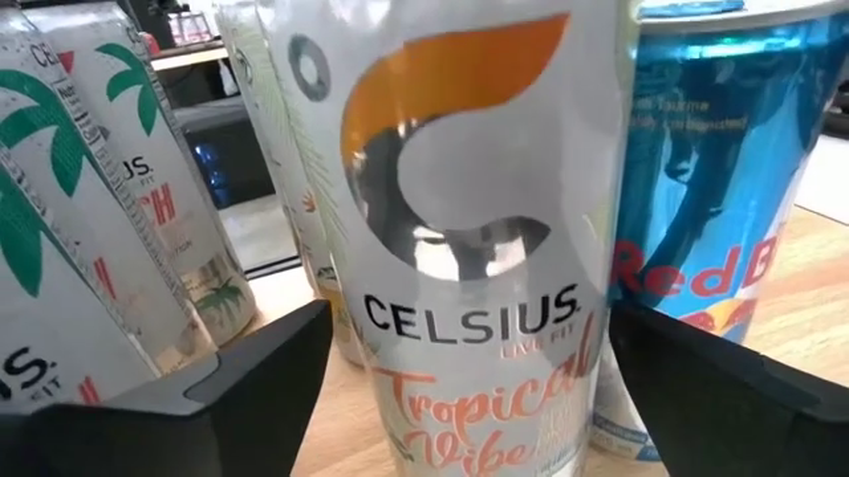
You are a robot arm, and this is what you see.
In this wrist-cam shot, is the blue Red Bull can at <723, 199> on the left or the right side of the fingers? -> Right, that's it.
